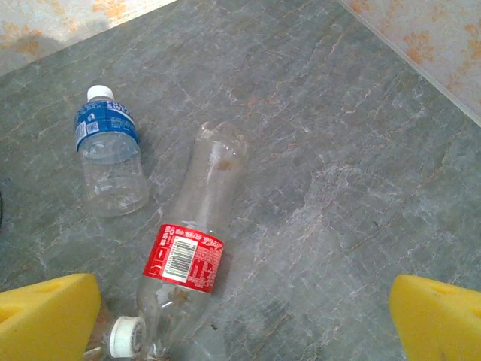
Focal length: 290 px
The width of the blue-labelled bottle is fifty-eight millimetres.
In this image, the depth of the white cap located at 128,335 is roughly two hundred thirty-two millimetres.
